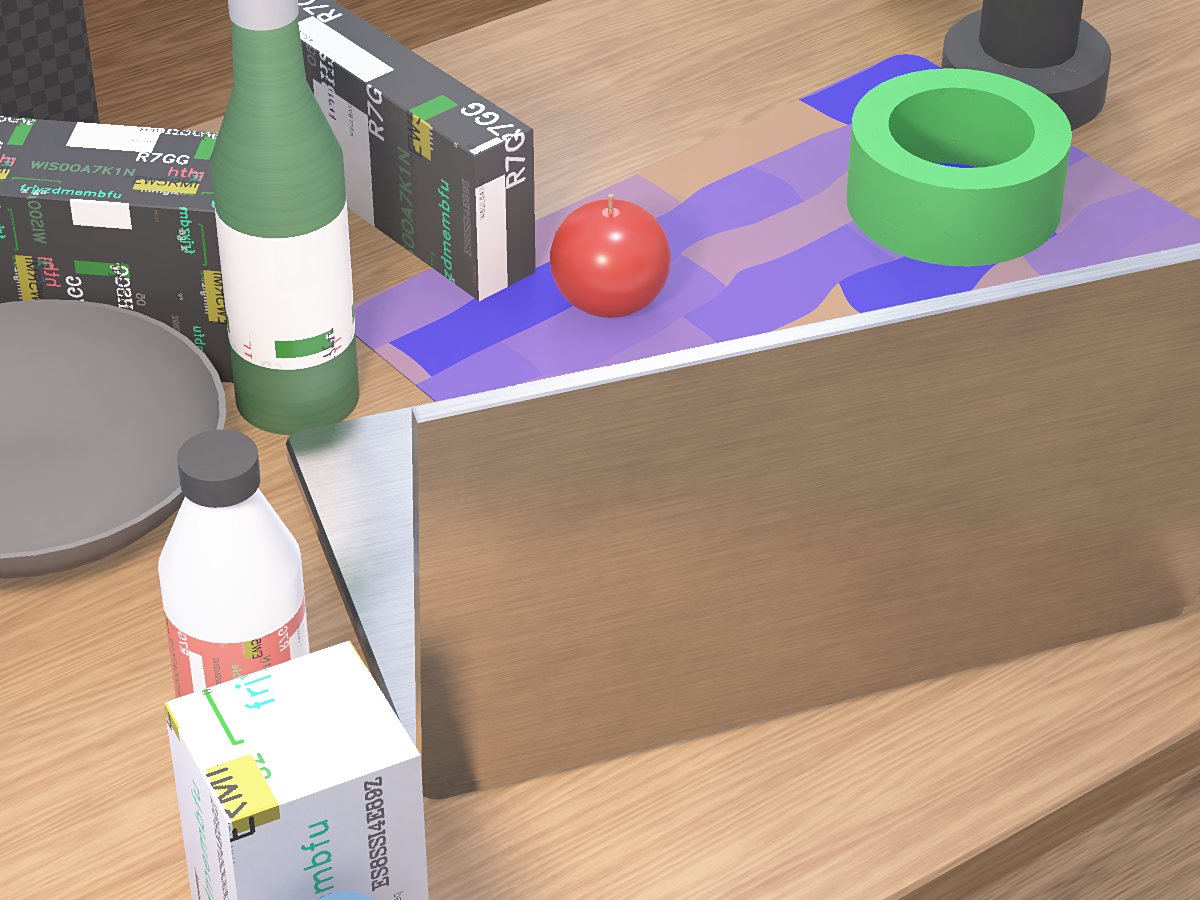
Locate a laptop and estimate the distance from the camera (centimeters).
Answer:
(769, 518), 105.2 centimeters

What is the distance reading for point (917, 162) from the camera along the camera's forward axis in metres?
1.388

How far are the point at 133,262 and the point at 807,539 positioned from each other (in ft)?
1.285

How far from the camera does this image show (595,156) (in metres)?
1.479

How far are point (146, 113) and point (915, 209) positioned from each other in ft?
5.233

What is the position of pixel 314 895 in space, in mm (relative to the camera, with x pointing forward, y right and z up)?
(976, -103, -160)

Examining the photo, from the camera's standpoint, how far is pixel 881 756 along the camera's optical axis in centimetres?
113.6

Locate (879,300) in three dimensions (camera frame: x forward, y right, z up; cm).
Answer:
(137.8, 14.2, 7.6)

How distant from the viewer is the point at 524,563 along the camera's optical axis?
1.023 m

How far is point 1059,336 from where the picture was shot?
103.2 centimetres

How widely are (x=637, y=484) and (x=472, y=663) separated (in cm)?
10.4

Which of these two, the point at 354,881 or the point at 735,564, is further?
the point at 735,564

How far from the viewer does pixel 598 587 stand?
3.439 feet

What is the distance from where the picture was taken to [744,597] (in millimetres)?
1083

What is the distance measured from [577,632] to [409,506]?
0.195m

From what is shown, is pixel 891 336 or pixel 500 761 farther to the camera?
pixel 500 761

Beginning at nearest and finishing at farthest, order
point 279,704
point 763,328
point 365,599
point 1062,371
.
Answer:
point 279,704
point 1062,371
point 365,599
point 763,328

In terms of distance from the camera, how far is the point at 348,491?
124.5 centimetres

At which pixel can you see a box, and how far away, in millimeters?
[423, 152], 1354 millimeters
